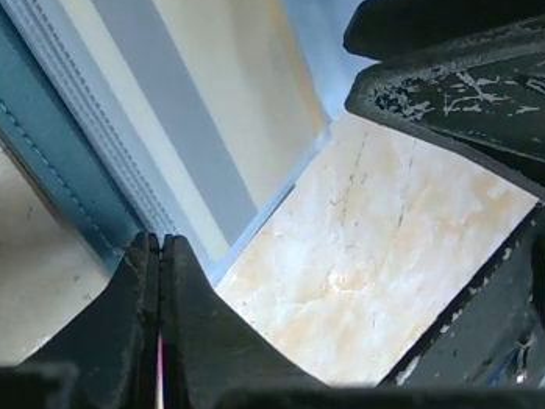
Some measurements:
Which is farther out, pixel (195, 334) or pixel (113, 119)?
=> pixel (113, 119)
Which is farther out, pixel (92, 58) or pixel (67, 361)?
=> pixel (92, 58)
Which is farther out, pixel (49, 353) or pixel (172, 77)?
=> pixel (172, 77)
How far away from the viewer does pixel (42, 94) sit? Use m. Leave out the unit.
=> 0.125
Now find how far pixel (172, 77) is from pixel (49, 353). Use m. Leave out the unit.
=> 0.076
